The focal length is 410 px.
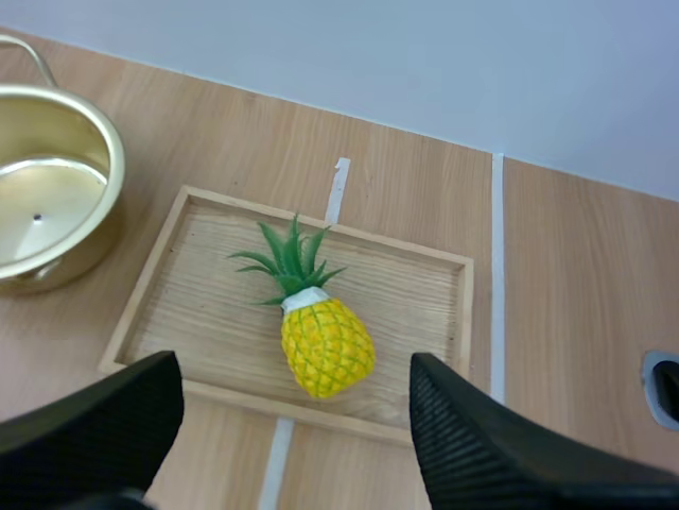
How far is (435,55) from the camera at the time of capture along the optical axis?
36.4cm

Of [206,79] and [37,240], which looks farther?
[206,79]

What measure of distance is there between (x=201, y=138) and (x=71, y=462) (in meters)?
0.374

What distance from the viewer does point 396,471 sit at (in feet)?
0.982

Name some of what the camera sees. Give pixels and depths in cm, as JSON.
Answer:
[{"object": "pineapple", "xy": [325, 345], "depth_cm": 26.6}, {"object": "wooden tray", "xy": [420, 303], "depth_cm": 35.2}, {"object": "open pot", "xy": [47, 211], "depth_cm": 33.2}]

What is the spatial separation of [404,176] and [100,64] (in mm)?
335

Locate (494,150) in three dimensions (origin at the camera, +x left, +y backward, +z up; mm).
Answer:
(-167, -449, 119)

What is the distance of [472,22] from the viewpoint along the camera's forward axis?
13.04 inches

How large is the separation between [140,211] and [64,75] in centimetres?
18.1

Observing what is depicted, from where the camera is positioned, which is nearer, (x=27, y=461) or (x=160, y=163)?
(x=27, y=461)

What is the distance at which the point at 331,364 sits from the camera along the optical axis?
0.264 m

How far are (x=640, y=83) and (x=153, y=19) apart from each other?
442mm

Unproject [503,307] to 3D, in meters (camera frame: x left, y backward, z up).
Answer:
(-0.146, -0.371, -0.044)

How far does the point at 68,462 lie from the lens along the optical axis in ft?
0.230

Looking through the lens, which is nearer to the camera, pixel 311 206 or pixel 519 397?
pixel 519 397

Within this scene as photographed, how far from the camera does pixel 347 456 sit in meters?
0.299

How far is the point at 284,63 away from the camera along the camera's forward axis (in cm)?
39.9

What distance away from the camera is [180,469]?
0.915ft
